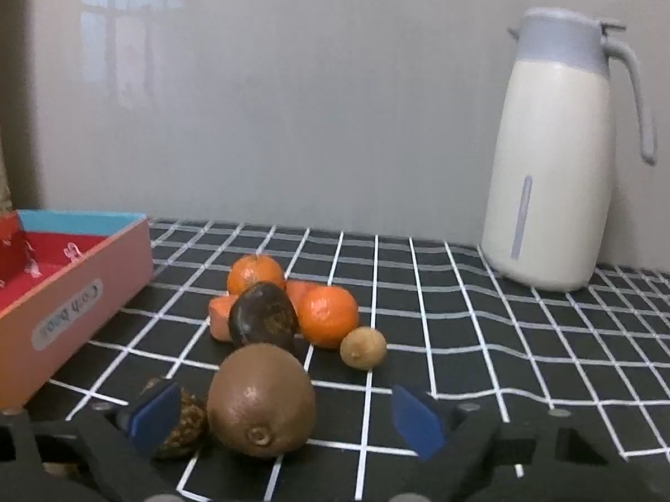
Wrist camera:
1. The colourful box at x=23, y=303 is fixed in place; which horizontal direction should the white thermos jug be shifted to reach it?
left
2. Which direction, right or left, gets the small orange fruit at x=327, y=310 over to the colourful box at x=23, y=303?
left
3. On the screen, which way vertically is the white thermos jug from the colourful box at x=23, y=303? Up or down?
up
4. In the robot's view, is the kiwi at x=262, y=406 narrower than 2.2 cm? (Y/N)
N
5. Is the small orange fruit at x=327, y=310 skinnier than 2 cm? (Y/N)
N
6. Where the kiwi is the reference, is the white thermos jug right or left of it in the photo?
right
